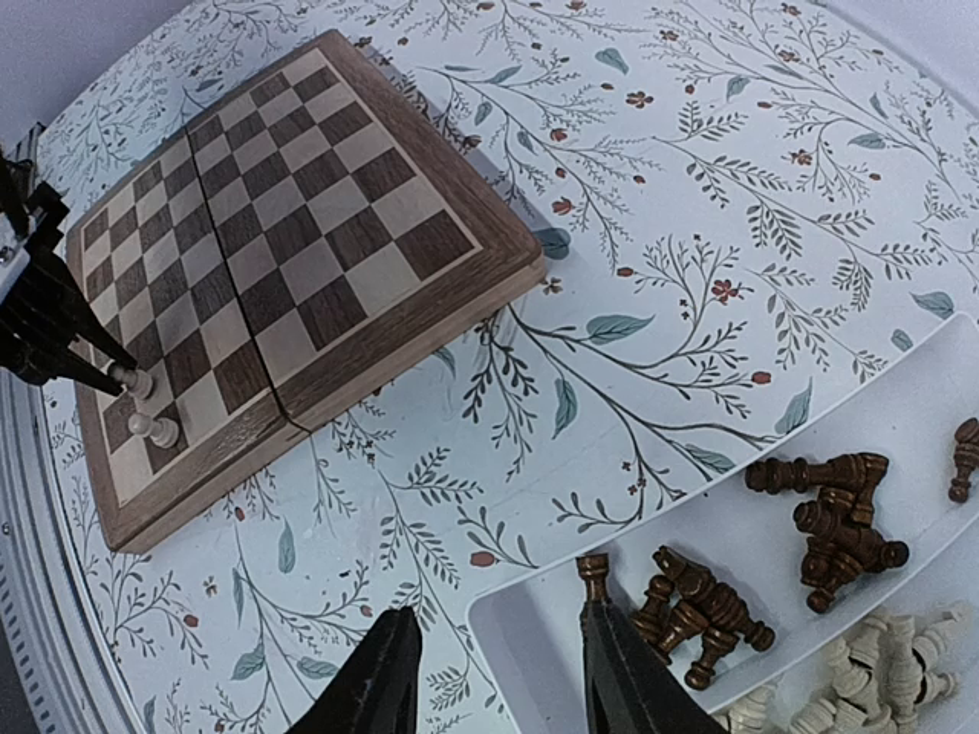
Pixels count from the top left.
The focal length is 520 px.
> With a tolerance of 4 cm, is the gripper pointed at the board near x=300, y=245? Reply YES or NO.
NO.
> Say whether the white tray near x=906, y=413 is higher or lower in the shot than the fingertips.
Higher.
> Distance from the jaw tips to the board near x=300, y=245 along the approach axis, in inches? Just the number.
8.0
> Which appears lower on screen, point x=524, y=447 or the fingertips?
The fingertips.
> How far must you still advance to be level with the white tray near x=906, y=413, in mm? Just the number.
105
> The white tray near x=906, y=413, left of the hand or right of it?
right
